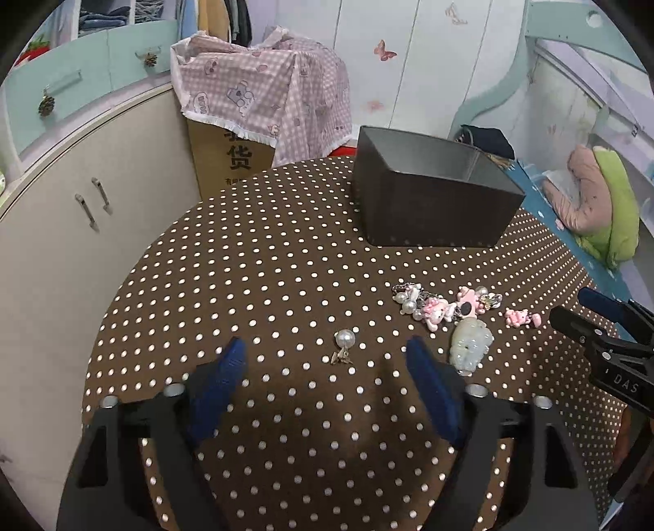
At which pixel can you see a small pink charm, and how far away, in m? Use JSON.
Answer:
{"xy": [522, 317], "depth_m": 0.161}

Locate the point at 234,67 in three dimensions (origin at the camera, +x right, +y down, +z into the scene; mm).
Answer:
(-289, -640, 547)

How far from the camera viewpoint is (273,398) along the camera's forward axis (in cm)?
12.3

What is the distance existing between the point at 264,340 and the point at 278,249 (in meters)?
0.074

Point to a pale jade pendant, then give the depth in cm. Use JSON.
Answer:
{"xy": [470, 341], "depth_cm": 14.5}

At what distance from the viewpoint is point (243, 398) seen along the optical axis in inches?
4.73

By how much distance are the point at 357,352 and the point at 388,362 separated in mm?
20

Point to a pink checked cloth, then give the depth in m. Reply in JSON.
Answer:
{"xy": [262, 98], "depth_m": 0.601}

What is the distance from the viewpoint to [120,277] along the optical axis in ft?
1.936

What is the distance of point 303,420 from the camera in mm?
117

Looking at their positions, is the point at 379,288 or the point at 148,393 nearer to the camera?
the point at 148,393

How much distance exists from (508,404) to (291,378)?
0.355 feet

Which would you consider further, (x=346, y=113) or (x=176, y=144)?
(x=346, y=113)

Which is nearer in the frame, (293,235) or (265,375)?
(265,375)

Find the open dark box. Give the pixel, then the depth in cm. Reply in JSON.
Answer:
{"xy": [429, 192], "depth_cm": 16.2}

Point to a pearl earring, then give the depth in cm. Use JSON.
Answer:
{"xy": [343, 344], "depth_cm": 14.1}

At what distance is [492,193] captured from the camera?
16.3 cm

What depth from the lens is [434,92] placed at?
1.093m

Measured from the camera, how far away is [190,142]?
31.48 inches

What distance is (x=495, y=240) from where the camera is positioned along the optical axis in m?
0.211

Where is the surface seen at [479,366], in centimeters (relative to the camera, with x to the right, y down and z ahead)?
(10.2, 6.3, 14.1)

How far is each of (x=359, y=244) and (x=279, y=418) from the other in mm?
141

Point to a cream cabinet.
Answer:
(61, 245)
